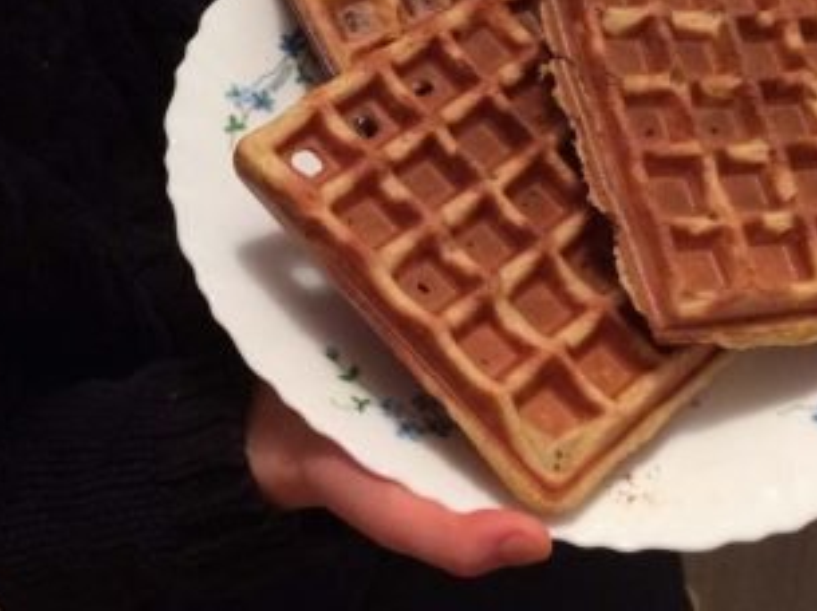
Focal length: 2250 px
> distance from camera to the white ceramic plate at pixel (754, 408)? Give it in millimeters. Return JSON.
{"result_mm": 654}
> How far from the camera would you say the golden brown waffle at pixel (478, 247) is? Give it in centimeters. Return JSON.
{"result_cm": 68.2}
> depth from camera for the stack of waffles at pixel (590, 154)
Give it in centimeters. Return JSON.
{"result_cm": 68.0}
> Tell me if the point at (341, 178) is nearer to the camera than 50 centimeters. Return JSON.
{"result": false}
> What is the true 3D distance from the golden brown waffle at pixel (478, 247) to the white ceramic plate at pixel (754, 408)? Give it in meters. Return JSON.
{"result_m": 0.096}
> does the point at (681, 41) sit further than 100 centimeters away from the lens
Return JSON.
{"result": false}
